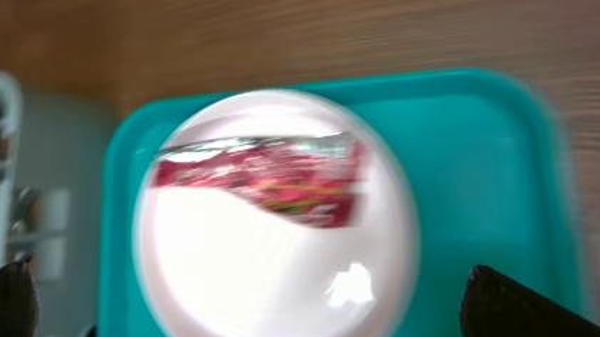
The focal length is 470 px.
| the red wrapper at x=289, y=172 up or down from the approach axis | Down. |
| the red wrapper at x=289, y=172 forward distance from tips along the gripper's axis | 18.5 cm. |
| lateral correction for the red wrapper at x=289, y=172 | Right. |
